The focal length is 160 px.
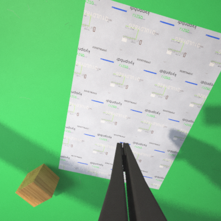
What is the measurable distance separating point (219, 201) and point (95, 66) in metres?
0.383

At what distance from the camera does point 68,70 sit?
24.2 centimetres

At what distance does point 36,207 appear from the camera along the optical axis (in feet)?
1.205

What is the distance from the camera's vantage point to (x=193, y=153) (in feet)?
0.975

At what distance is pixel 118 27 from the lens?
21.7cm

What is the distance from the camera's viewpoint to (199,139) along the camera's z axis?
0.935ft

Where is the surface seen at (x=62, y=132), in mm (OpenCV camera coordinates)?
(-86, 39, 286)

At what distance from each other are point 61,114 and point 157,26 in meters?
0.196

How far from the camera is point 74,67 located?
0.240 meters

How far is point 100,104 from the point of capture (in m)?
0.263

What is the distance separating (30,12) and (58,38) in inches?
1.81

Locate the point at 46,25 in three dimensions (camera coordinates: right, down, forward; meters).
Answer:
(-0.087, -0.115, 0.219)

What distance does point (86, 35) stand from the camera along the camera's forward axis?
0.729 feet

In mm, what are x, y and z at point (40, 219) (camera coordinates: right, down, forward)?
(-168, 261, 385)

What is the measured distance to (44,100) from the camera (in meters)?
0.262

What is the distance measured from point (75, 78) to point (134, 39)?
4.03 inches

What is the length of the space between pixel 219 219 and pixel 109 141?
32.9 cm
